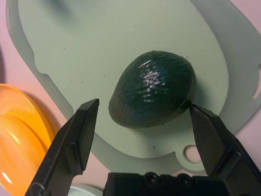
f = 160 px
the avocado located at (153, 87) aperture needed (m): 0.063
